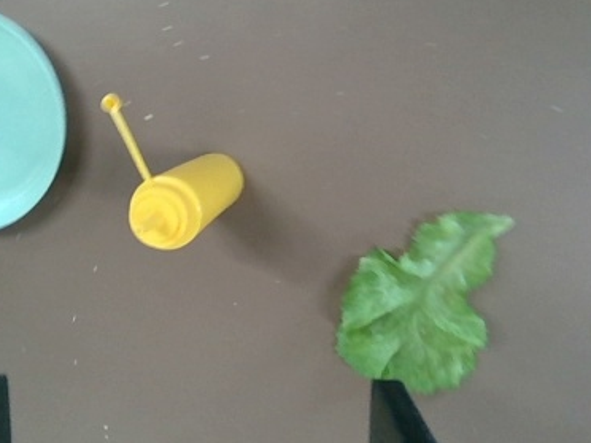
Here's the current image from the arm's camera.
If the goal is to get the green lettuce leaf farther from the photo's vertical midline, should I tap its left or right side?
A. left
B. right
A
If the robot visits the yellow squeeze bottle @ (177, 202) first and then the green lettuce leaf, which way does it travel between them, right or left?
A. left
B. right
B
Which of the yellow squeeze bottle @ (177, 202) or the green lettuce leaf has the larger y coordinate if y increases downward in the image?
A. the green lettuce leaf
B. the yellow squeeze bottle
A
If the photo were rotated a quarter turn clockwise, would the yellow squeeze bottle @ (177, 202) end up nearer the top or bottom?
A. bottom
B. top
B
